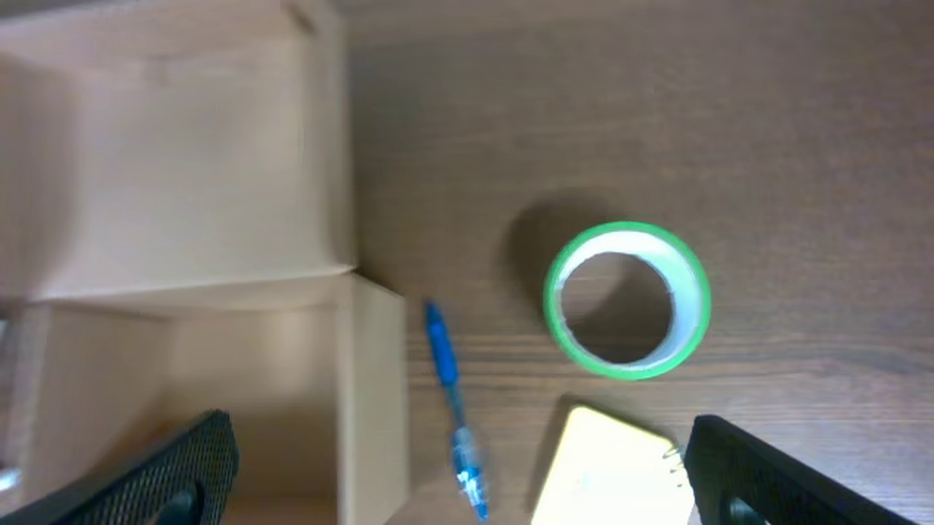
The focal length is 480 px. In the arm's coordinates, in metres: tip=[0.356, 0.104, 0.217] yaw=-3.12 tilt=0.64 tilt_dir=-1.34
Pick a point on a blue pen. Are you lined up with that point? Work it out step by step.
Blue pen: pixel (464, 454)
Spot straight below the gripper: (516, 381)
Gap right in the picture ≈ -0.034 m
Gap up in the picture ≈ -0.046 m
Picture right, in the arm's axes = (cos(yaw), sin(yaw)) = (cos(-3.12), sin(-3.12)) = (-1.000, -0.022)
Picture up, in the arm's axes = (-sin(yaw), cos(yaw)) = (0.022, -1.000)
Move = gap right × picture right + gap up × picture up = -0.034 × (-1.000, -0.022) + (-0.046) × (0.022, -1.000) = (0.033, 0.047) m
Target = tip + move = (0.356, 0.104) + (0.033, 0.047) = (0.389, 0.151) m
Distance to move = √(0.033² + 0.047²) = 0.057 m
Lined up (within 0.02 m)? 0.057 ≥ 0.02, so no
